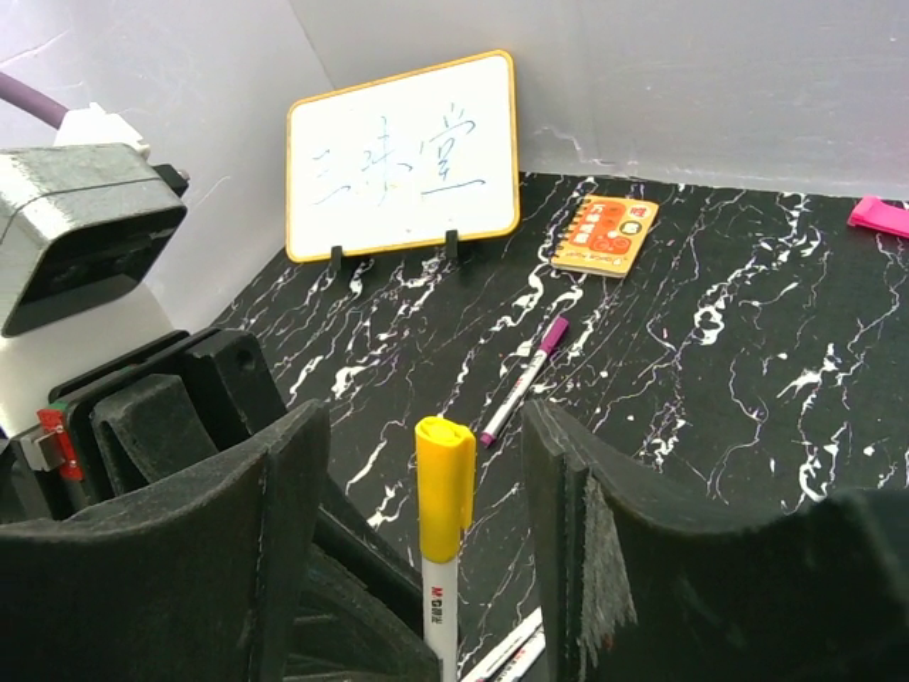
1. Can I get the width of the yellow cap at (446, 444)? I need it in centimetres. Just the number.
1.4
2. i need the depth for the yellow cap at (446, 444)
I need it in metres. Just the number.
0.132
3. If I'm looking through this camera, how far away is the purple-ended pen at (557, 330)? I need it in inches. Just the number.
20.0
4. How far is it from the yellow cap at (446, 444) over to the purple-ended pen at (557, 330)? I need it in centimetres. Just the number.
38.8
